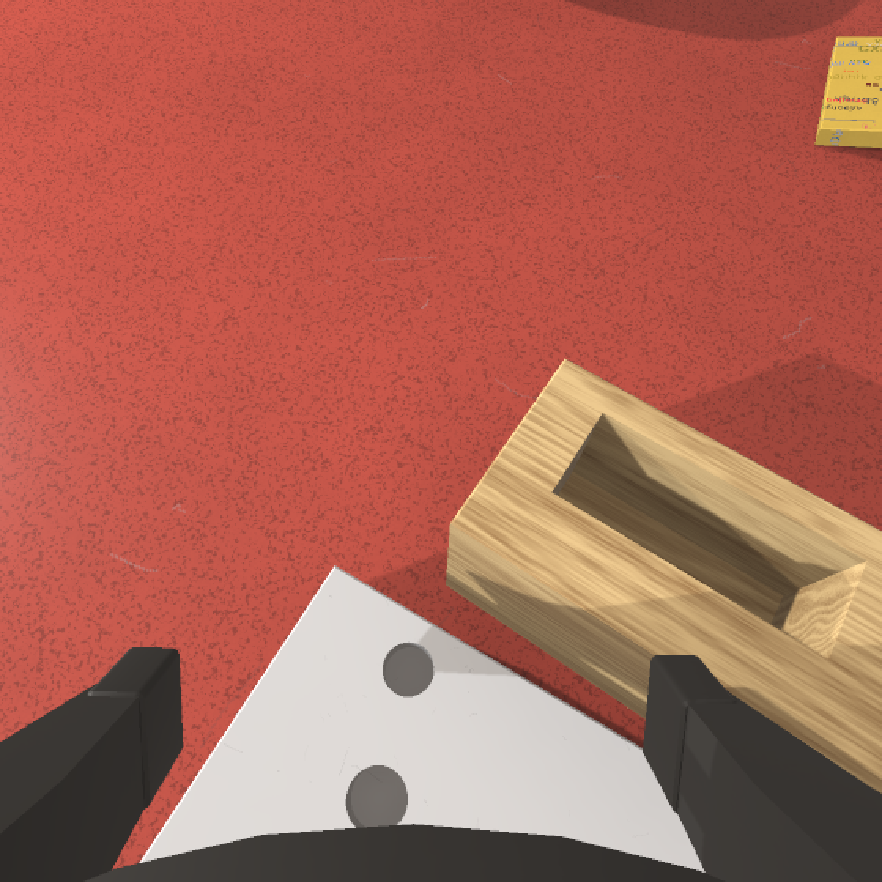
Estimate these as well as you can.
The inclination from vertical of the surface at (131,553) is 90 deg.
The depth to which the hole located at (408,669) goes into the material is 0.8 centimeters.
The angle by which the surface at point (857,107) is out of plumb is 77 deg.
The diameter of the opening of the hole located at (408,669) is 1.1 centimeters.
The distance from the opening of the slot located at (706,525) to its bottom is 3.3 centimeters.
